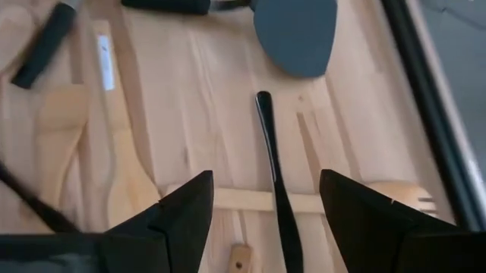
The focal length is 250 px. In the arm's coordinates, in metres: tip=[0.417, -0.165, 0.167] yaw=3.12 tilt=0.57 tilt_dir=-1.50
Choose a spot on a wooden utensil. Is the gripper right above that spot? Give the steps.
Wooden utensil: pixel (63, 112)
Going straight down, the gripper lands at: (265, 185)
Gap right in the picture ≈ -0.248 m
Gap up in the picture ≈ 0.086 m
Picture right, in the arm's axes = (cos(yaw), sin(yaw)) = (cos(3.12), sin(3.12)) = (-1.000, 0.022)
Picture up, in the arm's axes = (-sin(yaw), cos(yaw)) = (-0.022, -1.000)
Move = gap right × picture right + gap up × picture up = -0.248 × (-1.000, 0.022) + 0.086 × (-0.022, -1.000) = (0.246, -0.091) m
Goal = tip + move = (0.417, -0.165) + (0.246, -0.091) = (0.663, -0.256) m
Length of the move = √(0.246² + (-0.091)²) = 0.262 m
Lined up (within 0.02 m)? 0.262 ≥ 0.02, so no
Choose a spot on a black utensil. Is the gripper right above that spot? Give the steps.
Black utensil: pixel (287, 224)
Going straight down, the gripper lands at: (265, 185)
Gap right in the picture ≈ 0.024 m
Gap up in the picture ≈ -0.043 m
Picture right, in the arm's axes = (cos(yaw), sin(yaw)) = (cos(3.12), sin(3.12)) = (-1.000, 0.022)
Picture up, in the arm's axes = (-sin(yaw), cos(yaw)) = (-0.022, -1.000)
Move = gap right × picture right + gap up × picture up = 0.024 × (-1.000, 0.022) + (-0.043) × (-0.022, -1.000) = (-0.023, 0.044) m
Goal = tip + move = (0.417, -0.165) + (-0.023, 0.044) = (0.394, -0.121) m
Length of the move = √((-0.023)² + 0.044²) = 0.050 m
Lined up (within 0.02 m)? 0.050 ≥ 0.02, so no
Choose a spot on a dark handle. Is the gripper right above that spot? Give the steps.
Dark handle: pixel (56, 29)
Going straight down, the gripper lands at: (265, 185)
Gap right in the picture ≈ -0.264 m
Gap up in the picture ≈ 0.192 m
Picture right, in the arm's axes = (cos(yaw), sin(yaw)) = (cos(3.12), sin(3.12)) = (-1.000, 0.022)
Picture up, in the arm's axes = (-sin(yaw), cos(yaw)) = (-0.022, -1.000)
Move = gap right × picture right + gap up × picture up = -0.264 × (-1.000, 0.022) + 0.192 × (-0.022, -1.000) = (0.260, -0.198) m
Goal = tip + move = (0.417, -0.165) + (0.260, -0.198) = (0.677, -0.363) m
Length of the move = √(0.260² + (-0.198)²) = 0.327 m
Lined up (within 0.02 m)? 0.327 ≥ 0.02, so no
